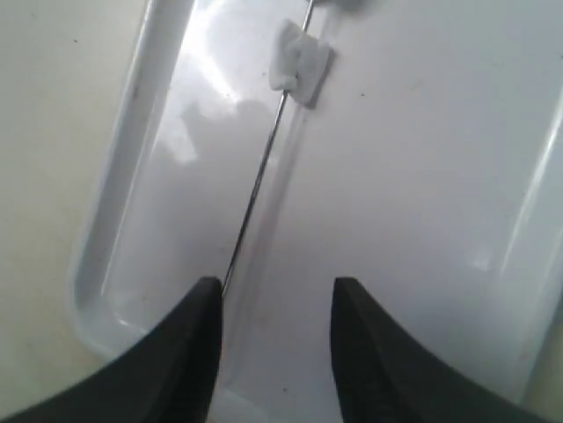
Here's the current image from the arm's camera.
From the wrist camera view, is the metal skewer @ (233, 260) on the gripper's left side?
yes
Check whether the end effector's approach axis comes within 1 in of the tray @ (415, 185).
no
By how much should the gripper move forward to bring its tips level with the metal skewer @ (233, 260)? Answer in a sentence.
The remaining forward travel before the fingers are even with the metal skewer @ (233, 260) is 68 mm.
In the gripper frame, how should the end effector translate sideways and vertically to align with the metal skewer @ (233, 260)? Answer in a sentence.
The alignment correction needed for the metal skewer @ (233, 260) in the gripper's own frame is 19 mm left and 22 mm down.
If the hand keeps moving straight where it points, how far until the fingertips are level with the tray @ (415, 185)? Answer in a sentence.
Only counting the approach direction, the tray @ (415, 185) is forward of the fingertip plane by 53 mm.
